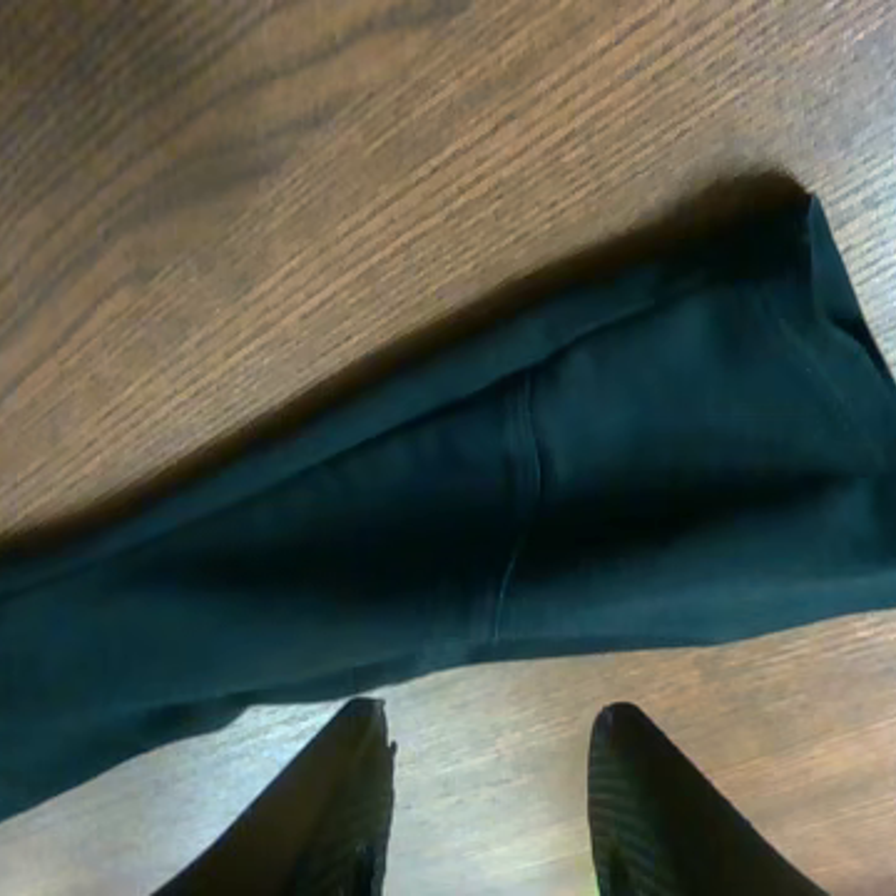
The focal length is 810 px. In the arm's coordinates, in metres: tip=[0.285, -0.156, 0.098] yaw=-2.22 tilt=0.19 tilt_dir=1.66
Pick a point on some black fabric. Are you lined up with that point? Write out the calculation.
Black fabric: at (648, 474)
Going straight down, the gripper lands at: (556, 356)
Gap right in the picture ≈ 0.024 m
Gap up in the picture ≈ -0.030 m
Picture right, in the arm's axes = (cos(yaw), sin(yaw)) = (cos(-2.22), sin(-2.22)) = (-0.605, -0.797)
Picture up, in the arm's axes = (-sin(yaw), cos(yaw)) = (0.797, -0.605)
Move = gap right × picture right + gap up × picture up = 0.024 × (-0.605, -0.797) + (-0.030) × (0.797, -0.605) = (-0.038, -0.001) m
Goal = tip + move = (0.285, -0.156) + (-0.038, -0.001) = (0.247, -0.157) m
Distance to move = √((-0.038)² + (-0.001)²) = 0.038 m
Lined up (within 0.02 m)? 0.038 ≥ 0.02, so no
